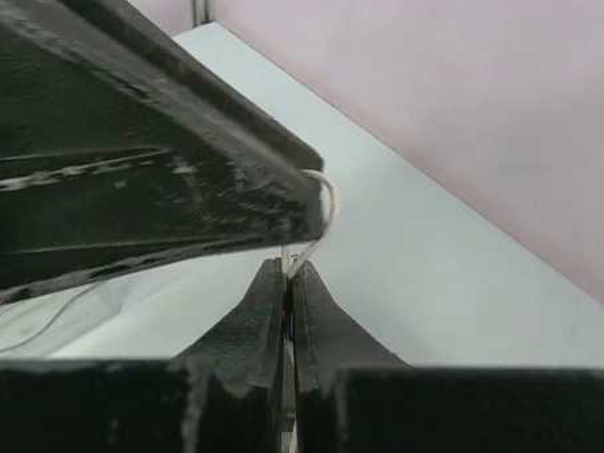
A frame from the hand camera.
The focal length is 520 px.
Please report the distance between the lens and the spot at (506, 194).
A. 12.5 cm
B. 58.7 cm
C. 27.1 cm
B
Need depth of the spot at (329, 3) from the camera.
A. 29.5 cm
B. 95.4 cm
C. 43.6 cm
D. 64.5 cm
D
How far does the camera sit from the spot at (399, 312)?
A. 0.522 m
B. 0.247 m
A
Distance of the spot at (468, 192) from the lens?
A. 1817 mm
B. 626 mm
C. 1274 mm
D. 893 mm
B
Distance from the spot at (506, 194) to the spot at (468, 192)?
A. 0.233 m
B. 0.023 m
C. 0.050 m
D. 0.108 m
C
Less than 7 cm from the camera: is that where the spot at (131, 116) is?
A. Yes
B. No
B
